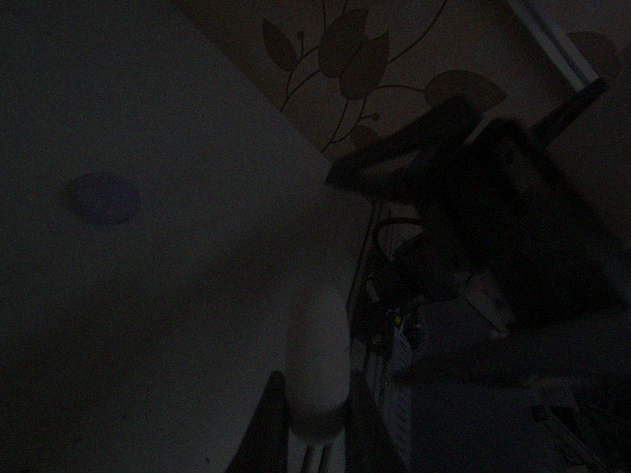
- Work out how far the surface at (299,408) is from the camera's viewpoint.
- Approximately 7.5 cm.
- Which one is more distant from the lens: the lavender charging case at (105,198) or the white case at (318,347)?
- The lavender charging case is the farther one.
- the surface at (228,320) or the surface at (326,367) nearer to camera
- The surface at (326,367) is the nearer one.
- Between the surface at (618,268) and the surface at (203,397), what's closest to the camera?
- Should be the surface at (618,268).
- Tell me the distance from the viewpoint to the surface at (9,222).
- 20.0 cm, roughly.
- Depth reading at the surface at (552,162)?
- It's roughly 12.5 cm from the lens.
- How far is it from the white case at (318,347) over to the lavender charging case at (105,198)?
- Looks like 25.0 cm.
